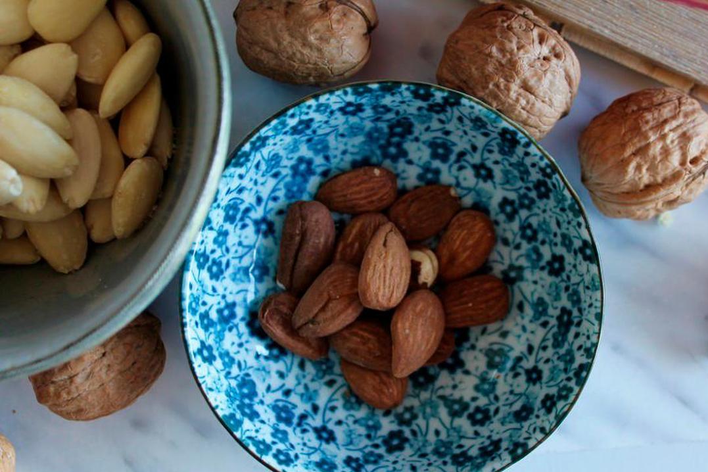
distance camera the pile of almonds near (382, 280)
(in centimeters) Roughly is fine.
about 31 centimeters
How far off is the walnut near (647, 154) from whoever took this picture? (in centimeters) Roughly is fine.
about 31 centimeters
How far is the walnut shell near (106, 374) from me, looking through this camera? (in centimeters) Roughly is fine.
about 31 centimeters
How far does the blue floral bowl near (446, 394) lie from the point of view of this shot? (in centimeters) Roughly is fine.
about 33 centimeters
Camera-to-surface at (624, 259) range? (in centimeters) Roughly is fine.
about 34 centimeters
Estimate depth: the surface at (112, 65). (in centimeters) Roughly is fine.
about 29 centimeters
